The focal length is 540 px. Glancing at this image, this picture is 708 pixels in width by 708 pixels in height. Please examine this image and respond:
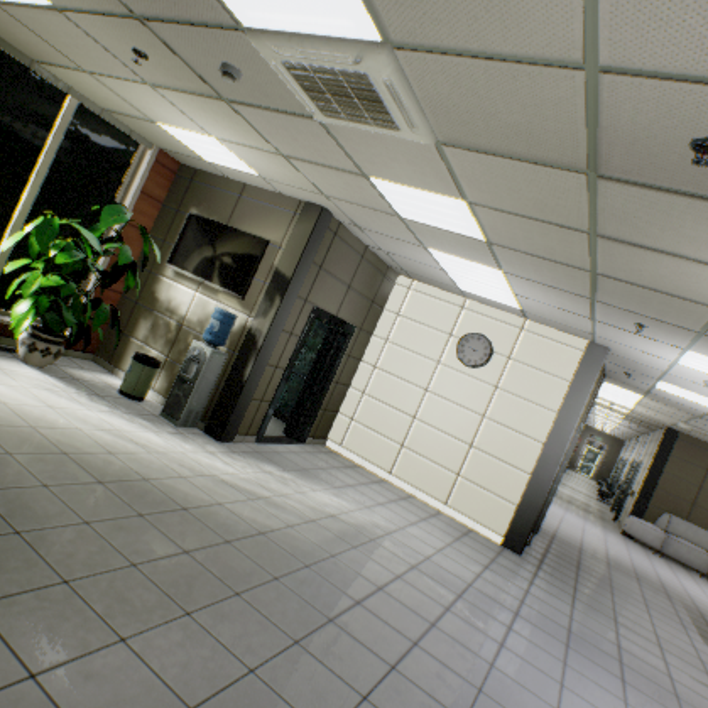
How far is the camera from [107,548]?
3.44 metres

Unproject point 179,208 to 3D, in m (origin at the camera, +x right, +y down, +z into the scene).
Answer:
(-2.61, -2.18, 7.79)

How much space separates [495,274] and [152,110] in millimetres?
4380

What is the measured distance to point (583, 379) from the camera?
27.0 ft

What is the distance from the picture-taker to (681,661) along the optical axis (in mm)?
6787

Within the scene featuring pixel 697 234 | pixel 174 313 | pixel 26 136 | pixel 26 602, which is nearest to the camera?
pixel 26 602

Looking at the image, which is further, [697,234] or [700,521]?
[700,521]

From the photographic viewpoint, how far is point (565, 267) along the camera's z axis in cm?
520

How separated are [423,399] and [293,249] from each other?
3642 mm

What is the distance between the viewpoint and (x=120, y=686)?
2.46 metres

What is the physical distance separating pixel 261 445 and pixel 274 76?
5.22 metres

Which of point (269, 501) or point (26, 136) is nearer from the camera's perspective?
point (269, 501)

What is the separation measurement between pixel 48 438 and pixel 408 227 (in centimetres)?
424

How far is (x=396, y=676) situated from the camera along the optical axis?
11.8 ft

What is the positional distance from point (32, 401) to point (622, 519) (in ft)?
57.2

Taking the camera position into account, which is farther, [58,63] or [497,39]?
[58,63]

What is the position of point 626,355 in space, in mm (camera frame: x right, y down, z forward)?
(3959, -8, 8234)

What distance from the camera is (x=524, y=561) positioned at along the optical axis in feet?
26.3

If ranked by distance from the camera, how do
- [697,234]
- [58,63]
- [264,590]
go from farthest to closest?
1. [58,63]
2. [264,590]
3. [697,234]

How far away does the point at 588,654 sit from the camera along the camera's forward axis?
559 centimetres

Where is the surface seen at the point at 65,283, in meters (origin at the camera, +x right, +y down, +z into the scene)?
(-3.52, -0.87, 6.31)

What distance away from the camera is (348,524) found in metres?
6.06

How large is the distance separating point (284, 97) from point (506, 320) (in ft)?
19.4
